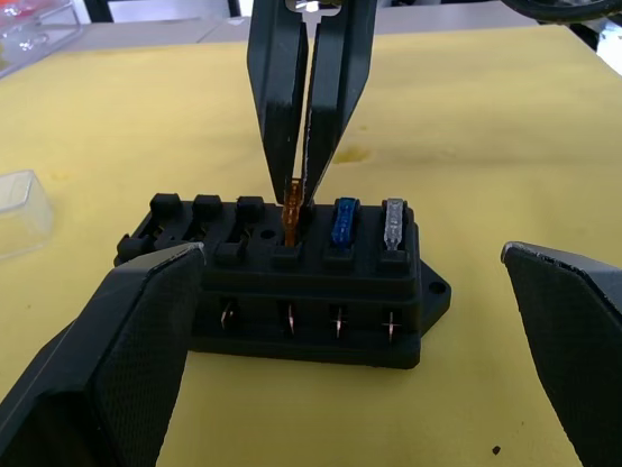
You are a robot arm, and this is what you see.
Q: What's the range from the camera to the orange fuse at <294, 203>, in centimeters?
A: 13.3 centimeters
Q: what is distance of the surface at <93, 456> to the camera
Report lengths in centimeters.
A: 6.1 centimeters
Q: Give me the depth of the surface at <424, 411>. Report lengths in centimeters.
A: 11.6 centimeters
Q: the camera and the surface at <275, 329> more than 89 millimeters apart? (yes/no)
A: yes
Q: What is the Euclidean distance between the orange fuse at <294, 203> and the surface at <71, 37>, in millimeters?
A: 631 millimeters
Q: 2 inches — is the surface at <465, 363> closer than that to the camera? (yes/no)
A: no
